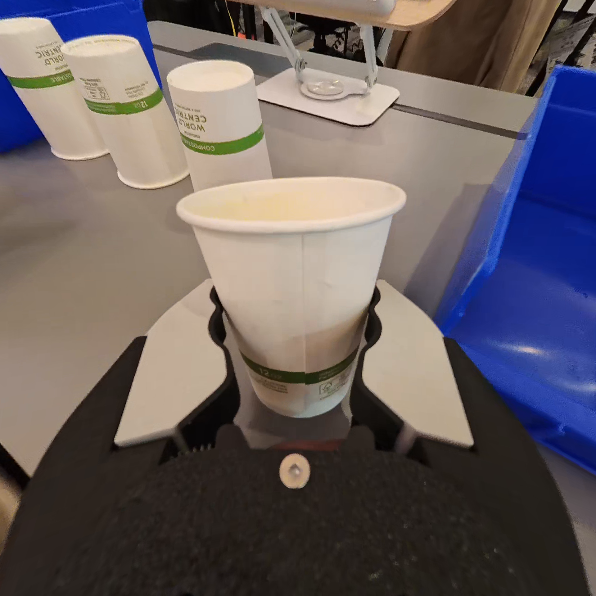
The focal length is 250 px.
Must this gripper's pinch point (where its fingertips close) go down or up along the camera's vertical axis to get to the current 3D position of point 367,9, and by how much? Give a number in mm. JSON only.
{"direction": "up", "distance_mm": 294}

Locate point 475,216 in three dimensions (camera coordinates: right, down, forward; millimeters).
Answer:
(189, -87, 267)

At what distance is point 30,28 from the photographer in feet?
0.79

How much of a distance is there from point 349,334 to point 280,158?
11.73 inches

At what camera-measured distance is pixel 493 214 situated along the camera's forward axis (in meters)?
0.13

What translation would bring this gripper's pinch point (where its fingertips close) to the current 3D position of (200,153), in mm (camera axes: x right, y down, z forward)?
(-78, -106, 56)

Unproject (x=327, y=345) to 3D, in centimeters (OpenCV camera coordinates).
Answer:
(1.2, 1.9, 10.2)

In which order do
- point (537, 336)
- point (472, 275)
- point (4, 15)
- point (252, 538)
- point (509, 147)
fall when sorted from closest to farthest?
point (252, 538) < point (472, 275) < point (537, 336) < point (509, 147) < point (4, 15)

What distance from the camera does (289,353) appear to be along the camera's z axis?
4.00 inches

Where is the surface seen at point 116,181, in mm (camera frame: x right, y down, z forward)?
(-212, -136, 292)

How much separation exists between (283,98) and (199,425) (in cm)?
50.7

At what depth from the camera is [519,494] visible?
0.05m

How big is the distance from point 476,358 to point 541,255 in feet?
0.61

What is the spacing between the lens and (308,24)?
2.05 meters

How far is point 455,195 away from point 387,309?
26.4 cm

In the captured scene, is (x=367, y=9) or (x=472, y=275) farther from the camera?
(x=367, y=9)

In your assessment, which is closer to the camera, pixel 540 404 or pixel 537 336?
pixel 540 404

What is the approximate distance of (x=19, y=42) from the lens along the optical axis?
0.24m

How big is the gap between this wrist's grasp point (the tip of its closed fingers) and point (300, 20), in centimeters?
286.3

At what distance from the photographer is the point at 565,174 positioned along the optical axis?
25.6 centimetres

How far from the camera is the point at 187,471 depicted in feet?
0.16

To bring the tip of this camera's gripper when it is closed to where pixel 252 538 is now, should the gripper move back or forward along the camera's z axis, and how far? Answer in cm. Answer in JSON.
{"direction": "back", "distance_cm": 10.3}

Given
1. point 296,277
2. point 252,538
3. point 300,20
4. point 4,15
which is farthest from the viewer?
point 300,20

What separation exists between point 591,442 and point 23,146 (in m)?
0.60

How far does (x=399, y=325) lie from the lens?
93 millimetres

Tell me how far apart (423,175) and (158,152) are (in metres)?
0.30

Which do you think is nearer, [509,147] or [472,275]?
[472,275]
